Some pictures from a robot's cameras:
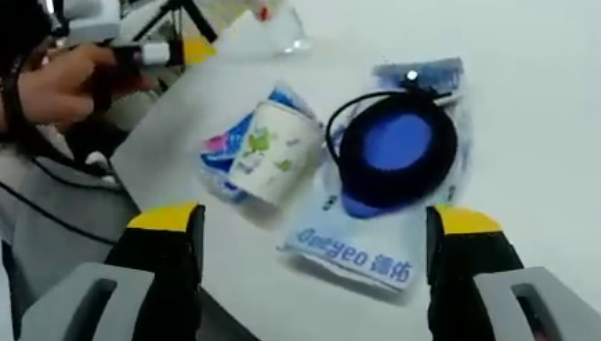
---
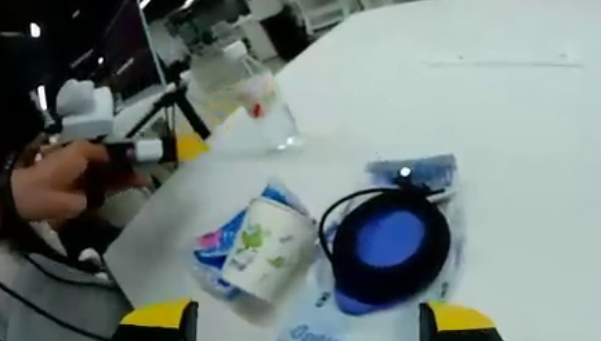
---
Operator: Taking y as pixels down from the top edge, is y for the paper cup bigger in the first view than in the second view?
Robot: No.
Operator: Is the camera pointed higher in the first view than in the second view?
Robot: No.
